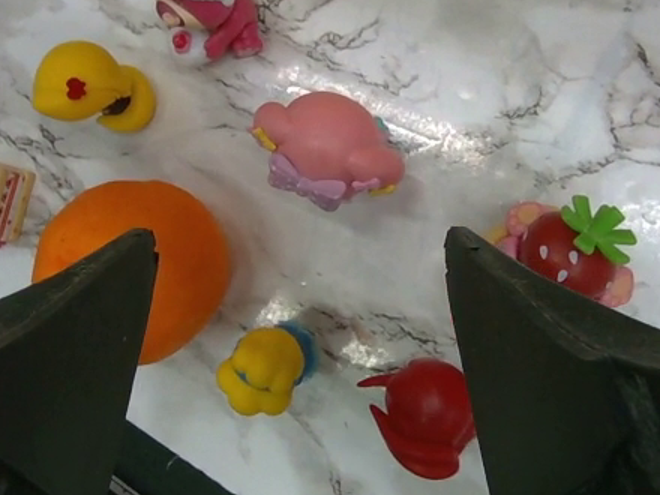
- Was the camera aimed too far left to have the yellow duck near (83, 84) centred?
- no
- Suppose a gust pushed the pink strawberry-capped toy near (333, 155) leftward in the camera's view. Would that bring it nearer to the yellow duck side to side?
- yes
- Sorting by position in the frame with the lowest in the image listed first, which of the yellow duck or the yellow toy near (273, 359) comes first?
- the yellow toy
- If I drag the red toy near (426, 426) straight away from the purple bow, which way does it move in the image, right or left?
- right
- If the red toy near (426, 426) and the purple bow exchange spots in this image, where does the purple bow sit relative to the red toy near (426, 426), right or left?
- right
